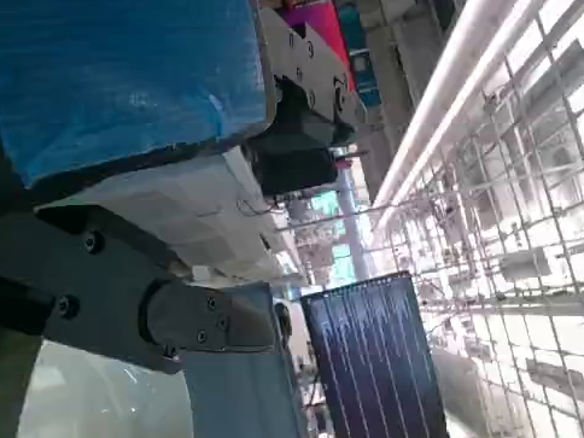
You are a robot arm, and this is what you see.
Tell me if the spot at pixel [138, 216] is nearer to the camera than 4 m. Answer in JSON. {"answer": true}
How far back from the lens is the spot at pixel [313, 297] (metres)? Answer in JSON. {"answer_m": 1.47}
i need the depth for the spot at pixel [22, 404]
Measure in metres. Answer in JSON. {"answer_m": 0.21}
Which has more distance from the camera: the spot at pixel [216, 386] or the spot at pixel [313, 301]? Answer in JSON. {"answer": "spot at pixel [313, 301]"}
